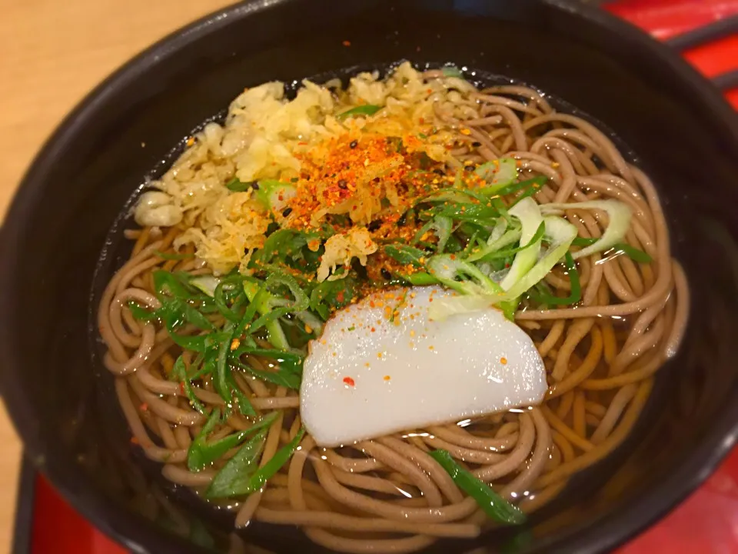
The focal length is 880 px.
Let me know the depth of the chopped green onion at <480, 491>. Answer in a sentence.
The depth is 20.1 centimeters.
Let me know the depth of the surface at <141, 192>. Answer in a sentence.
The depth is 25.6 centimeters.
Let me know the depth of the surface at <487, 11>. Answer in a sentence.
The depth is 24.4 centimeters.
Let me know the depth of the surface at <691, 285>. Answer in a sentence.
The depth is 22.3 centimeters.
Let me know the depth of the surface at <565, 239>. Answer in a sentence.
The depth is 22.0 centimeters.
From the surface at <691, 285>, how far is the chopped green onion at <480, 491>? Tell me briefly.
Roughly 7.6 centimeters in a straight line.
